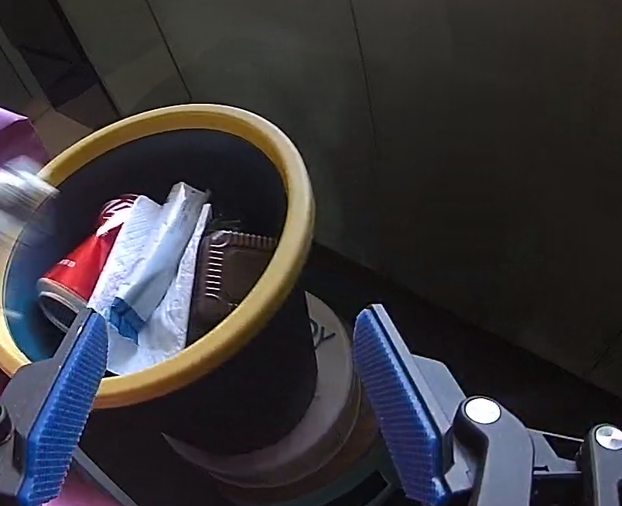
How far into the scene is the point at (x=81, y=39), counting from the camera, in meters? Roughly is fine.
0.95
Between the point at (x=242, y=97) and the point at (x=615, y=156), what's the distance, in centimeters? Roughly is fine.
56
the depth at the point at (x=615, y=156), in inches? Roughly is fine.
15
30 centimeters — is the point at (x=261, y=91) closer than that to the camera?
no
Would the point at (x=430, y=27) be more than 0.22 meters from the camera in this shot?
yes
